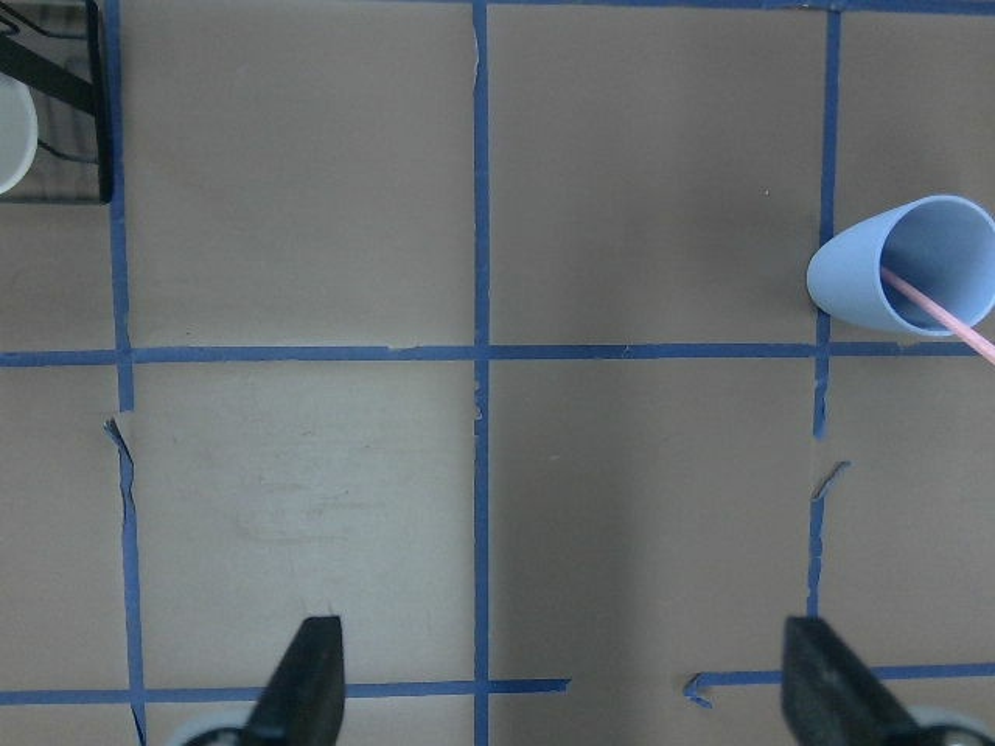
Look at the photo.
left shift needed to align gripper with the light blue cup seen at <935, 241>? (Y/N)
N.
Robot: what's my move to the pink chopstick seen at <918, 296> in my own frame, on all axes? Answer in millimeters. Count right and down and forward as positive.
(239, -74, 290)
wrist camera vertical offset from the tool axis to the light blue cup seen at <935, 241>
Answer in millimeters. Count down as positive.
-108
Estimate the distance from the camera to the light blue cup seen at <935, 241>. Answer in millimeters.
450
